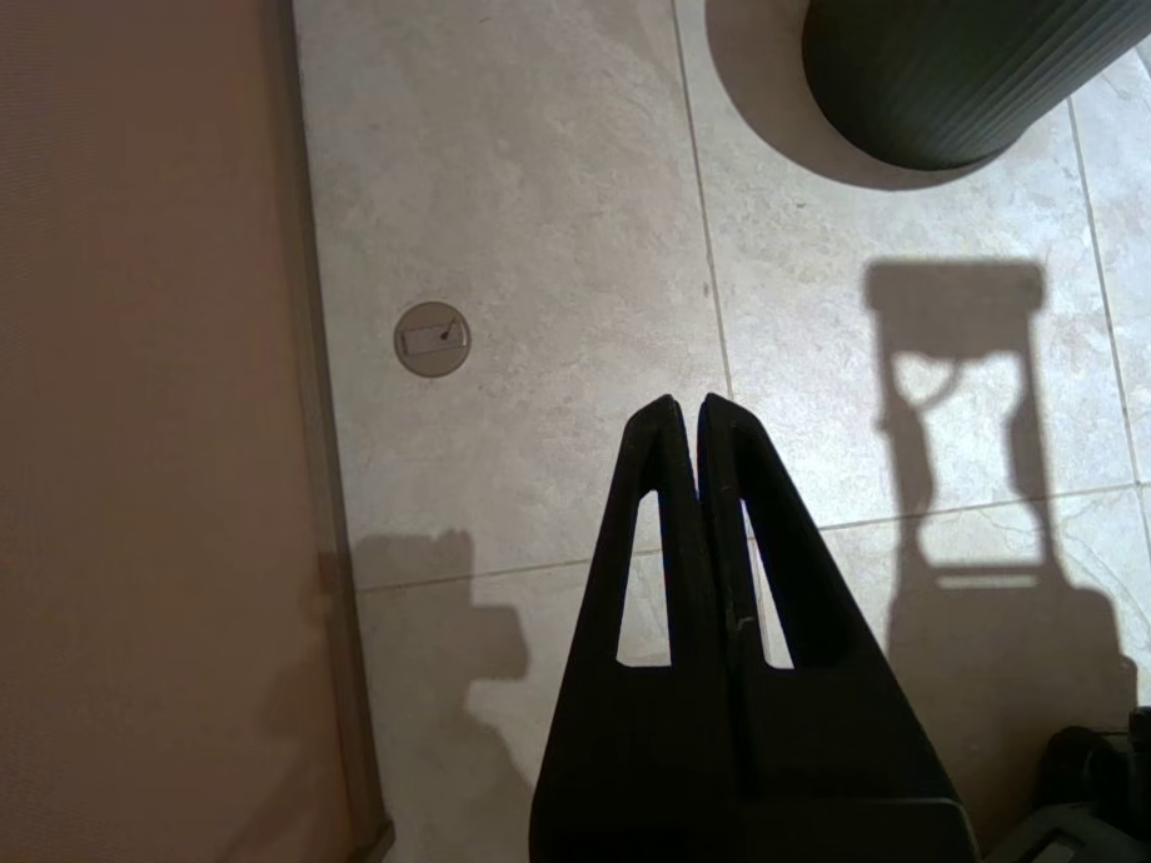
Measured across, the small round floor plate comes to 5.7 centimeters.
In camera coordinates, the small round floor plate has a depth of 63.0 centimeters.
